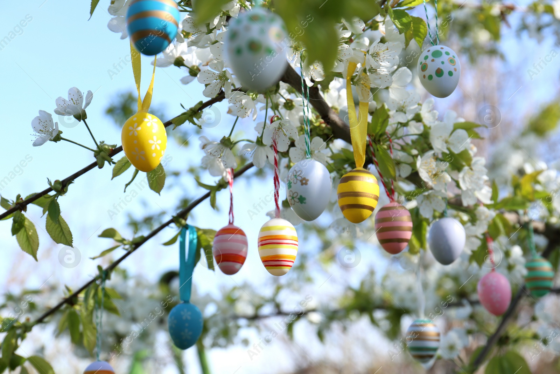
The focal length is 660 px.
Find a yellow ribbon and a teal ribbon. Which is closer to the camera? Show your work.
Yellow ribbon: at (358, 121), depth ≈ 49.5 cm
Teal ribbon: at (186, 262), depth ≈ 55.6 cm
Depths: 49.5 < 55.6
Closer to the camera: yellow ribbon
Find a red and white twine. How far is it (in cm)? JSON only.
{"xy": [276, 172], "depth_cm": 46.3}
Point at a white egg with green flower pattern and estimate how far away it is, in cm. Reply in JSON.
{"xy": [257, 48], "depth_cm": 33.2}
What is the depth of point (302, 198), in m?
0.438
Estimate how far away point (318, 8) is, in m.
0.292
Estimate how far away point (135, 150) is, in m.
0.427
